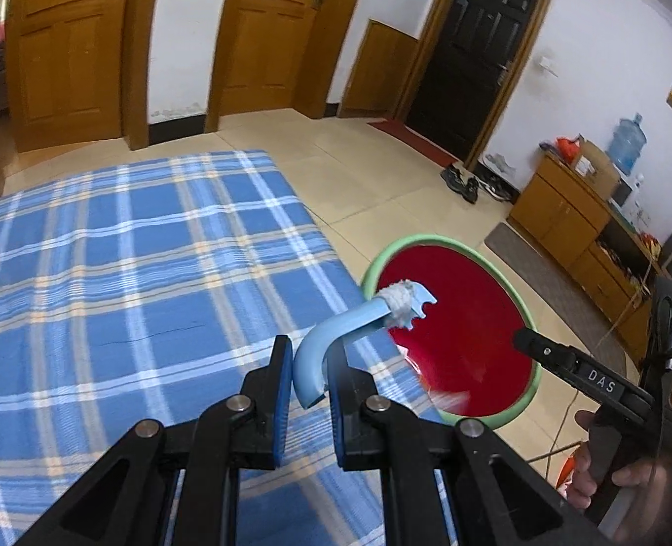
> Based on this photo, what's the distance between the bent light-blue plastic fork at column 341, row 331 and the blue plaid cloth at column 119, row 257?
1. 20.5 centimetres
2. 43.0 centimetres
1
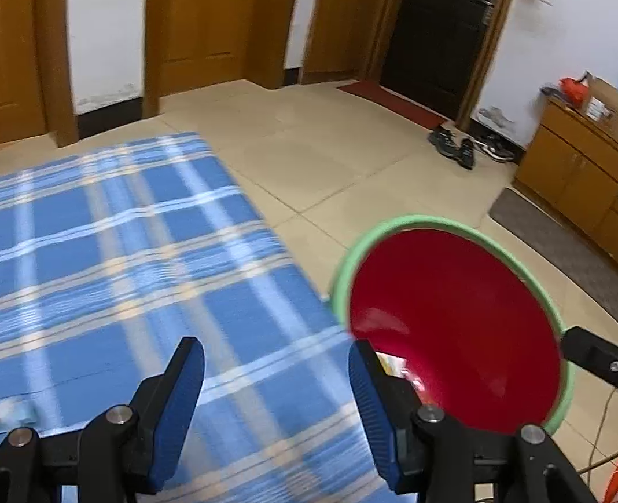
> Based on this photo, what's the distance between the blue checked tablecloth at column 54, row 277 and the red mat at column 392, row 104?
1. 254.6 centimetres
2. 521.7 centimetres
1
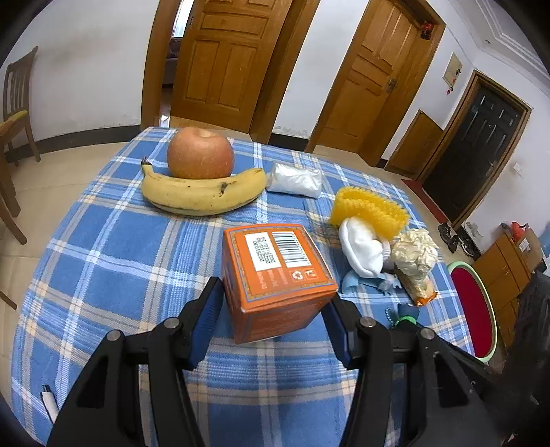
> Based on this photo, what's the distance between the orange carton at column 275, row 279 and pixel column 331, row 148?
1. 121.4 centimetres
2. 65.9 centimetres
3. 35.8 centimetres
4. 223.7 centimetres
4
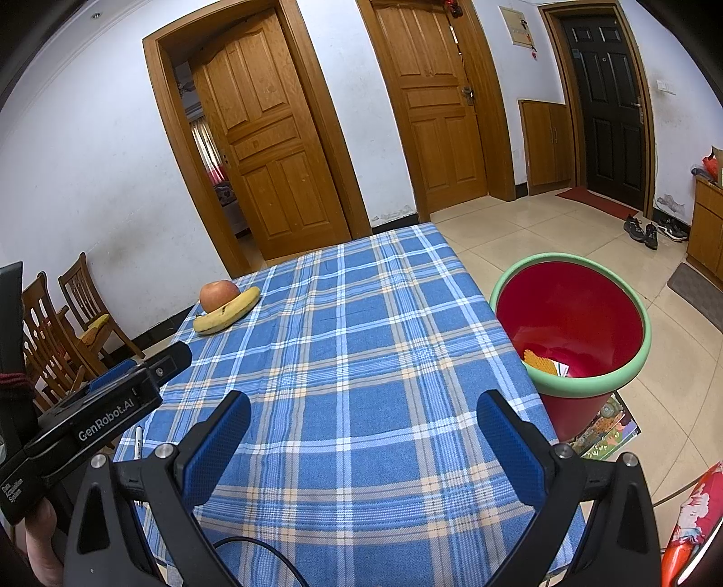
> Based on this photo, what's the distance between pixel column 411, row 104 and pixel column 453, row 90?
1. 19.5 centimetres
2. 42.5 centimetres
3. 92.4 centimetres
2
